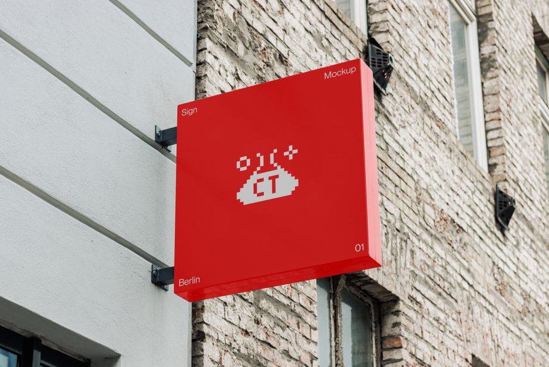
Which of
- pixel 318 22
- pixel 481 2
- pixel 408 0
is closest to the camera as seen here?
pixel 318 22

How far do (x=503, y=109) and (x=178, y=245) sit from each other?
5933 millimetres

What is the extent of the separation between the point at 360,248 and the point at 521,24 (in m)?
7.51

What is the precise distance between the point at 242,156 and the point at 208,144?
0.69 ft

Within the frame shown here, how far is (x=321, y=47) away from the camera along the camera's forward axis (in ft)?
21.2

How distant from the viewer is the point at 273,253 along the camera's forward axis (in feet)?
13.0

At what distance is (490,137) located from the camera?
368 inches

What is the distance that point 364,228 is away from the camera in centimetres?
382

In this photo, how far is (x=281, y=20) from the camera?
236 inches

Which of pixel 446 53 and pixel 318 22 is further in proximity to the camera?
pixel 446 53

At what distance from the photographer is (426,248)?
7232 millimetres

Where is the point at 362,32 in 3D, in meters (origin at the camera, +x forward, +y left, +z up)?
(7.17, -0.64, 1.09)

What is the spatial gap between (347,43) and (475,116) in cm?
282

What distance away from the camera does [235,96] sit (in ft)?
14.3

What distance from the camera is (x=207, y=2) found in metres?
5.29

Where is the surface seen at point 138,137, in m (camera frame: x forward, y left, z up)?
(4.57, 0.63, 0.21)

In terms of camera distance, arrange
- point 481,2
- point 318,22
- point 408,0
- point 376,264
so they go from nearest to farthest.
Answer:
point 376,264 < point 318,22 < point 408,0 < point 481,2

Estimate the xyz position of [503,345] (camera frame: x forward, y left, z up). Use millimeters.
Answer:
(8207, -1905, -1345)

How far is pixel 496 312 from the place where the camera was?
8.21 meters

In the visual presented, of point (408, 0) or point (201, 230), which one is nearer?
point (201, 230)

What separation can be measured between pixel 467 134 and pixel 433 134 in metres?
1.49

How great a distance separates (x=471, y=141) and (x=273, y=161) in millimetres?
5468

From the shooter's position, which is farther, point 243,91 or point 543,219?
point 543,219
